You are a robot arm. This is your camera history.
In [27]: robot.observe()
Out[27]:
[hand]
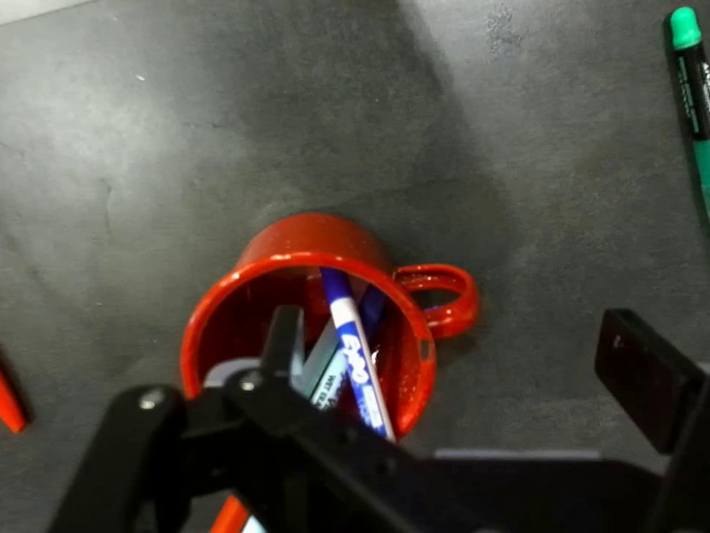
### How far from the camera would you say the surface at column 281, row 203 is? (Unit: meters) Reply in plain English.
Estimated at 0.259 meters.

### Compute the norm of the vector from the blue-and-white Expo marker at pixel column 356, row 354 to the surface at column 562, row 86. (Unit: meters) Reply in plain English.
0.151 meters

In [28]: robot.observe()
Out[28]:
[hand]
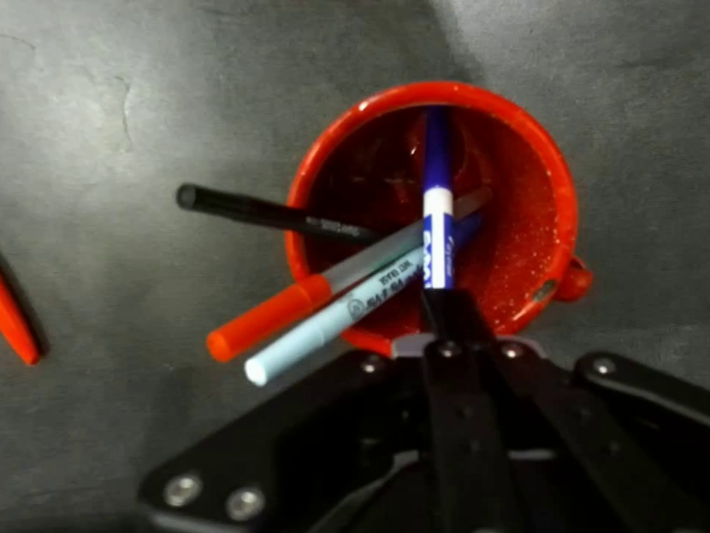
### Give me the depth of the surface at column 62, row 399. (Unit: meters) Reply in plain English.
Looks like 0.287 meters.

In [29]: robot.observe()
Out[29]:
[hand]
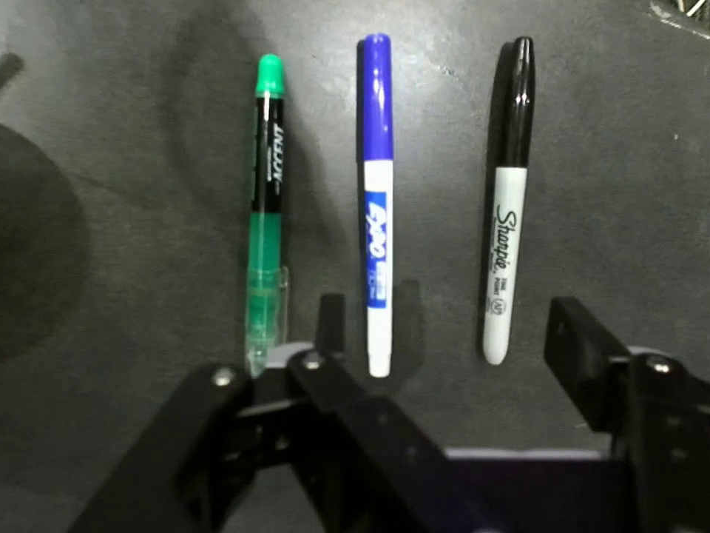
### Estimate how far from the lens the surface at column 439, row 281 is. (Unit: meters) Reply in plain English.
Depth: 0.233 meters.

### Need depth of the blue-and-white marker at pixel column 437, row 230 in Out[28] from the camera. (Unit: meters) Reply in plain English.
Looks like 0.176 meters.

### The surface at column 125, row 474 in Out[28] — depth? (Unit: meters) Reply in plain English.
The surface at column 125, row 474 in Out[28] sits about 0.302 meters away.

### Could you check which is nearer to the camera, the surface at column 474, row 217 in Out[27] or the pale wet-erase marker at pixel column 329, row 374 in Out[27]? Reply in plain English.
The nearer one is the pale wet-erase marker at pixel column 329, row 374 in Out[27].

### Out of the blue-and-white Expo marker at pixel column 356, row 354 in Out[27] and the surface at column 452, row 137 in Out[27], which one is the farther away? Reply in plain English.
It would be the surface at column 452, row 137 in Out[27].

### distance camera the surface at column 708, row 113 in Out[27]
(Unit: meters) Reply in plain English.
Roughly 0.236 meters.

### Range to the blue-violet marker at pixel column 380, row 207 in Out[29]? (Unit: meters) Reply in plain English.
It's roughly 0.206 meters from the lens.

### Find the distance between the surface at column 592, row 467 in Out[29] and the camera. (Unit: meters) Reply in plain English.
0.092 meters.

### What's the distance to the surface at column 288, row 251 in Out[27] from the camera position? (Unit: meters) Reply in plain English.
0.187 meters, roughly.

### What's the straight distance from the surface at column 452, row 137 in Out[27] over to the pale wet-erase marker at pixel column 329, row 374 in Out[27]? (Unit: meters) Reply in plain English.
About 0.121 meters, straight-line.

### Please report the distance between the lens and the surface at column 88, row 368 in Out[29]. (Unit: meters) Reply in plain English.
The camera is 0.210 meters from the surface at column 88, row 368 in Out[29].

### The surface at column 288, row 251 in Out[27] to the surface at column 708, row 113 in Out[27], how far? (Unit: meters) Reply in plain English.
Roughly 0.193 meters in a straight line.

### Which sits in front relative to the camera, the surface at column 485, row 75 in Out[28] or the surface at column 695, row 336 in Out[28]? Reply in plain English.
The surface at column 485, row 75 in Out[28].

